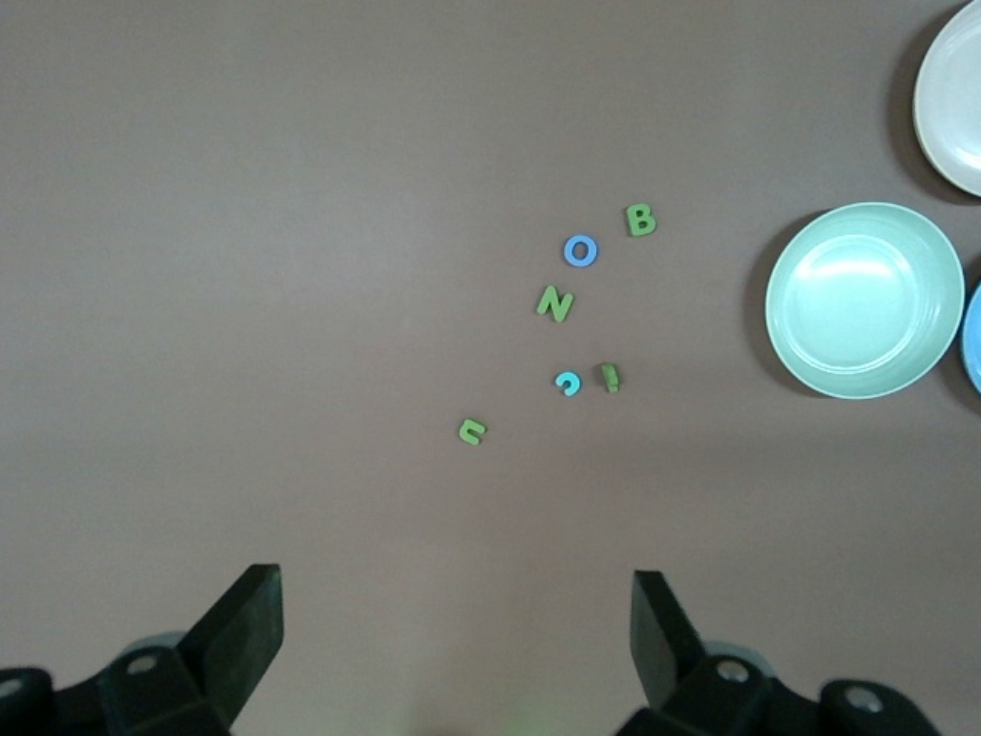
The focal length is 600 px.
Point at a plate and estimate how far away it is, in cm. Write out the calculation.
Position in the image: (866, 284)
Endpoints: (864, 203), (864, 397)
Size in pixels = 397 - 203 = 194 px
Real size: about 19.8 cm
Distance from the camera = focal length * real size / size in pixels = 600 * 19.8 / 194 = 61.2 cm
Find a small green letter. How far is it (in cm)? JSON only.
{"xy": [641, 223], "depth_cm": 61.5}
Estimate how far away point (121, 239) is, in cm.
63.6
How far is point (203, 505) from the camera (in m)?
0.67
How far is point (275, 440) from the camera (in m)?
0.66
